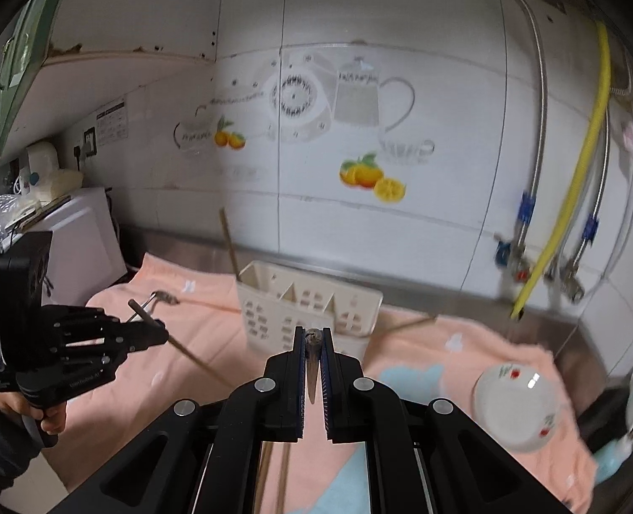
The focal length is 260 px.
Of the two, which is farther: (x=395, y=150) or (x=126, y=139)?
(x=126, y=139)

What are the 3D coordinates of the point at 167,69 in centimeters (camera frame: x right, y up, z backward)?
(-28.9, 37.7, -34.5)

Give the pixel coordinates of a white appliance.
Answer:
[79,245]

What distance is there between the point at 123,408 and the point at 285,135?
495 mm

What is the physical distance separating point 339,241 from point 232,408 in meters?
0.376

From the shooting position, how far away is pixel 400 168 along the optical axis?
339mm

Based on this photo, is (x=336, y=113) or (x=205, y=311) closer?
(x=336, y=113)

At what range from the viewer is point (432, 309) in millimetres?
397

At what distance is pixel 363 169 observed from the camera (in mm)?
358

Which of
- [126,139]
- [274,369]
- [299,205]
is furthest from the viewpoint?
[126,139]

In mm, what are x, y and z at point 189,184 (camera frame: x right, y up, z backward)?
(-252, 148, -461)

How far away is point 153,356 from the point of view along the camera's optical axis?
361 millimetres

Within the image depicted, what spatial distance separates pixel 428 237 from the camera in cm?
37.3

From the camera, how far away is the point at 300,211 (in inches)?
16.54

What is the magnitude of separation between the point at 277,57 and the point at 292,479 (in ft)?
1.902

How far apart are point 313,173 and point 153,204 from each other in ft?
1.322

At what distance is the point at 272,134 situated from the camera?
0.370 m

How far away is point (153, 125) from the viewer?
1.357 ft
